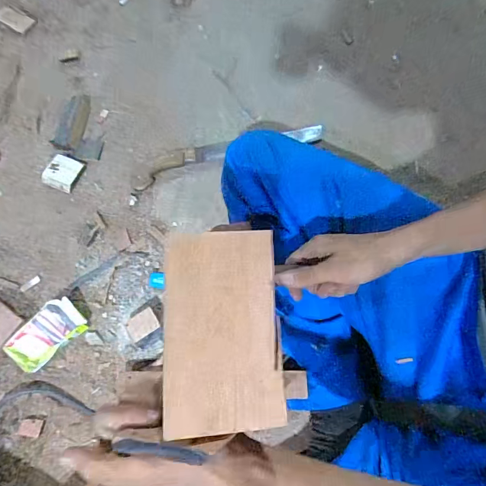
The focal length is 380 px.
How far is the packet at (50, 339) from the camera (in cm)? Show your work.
Endpoints: (13, 362), (76, 308)
Actual size ≈ 11.6 cm
Size in pixels = √((76 - 13)² + (362 - 308)²) = 83 px
Distance = focal length · actual size / size in pixels = 380 · 11.6 / 83 = 53.1 cm
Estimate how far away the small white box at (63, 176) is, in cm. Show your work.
Endpoints: (70, 156), (54, 189)
Actual size ≈ 6.1 cm
Size in pixels = √((70 - 54)² + (189 - 156)²) = 37 px
Distance = focal length · actual size / size in pixels = 380 · 6.1 / 37 = 62.6 cm
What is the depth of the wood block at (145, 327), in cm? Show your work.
Endpoints: (127, 334), (156, 316)
Actual size ≈ 4.8 cm
Size in pixels = √((156 - 127)² + (334 - 316)²) = 34 px
Distance = focal length · actual size / size in pixels = 380 · 4.8 / 34 = 53.6 cm
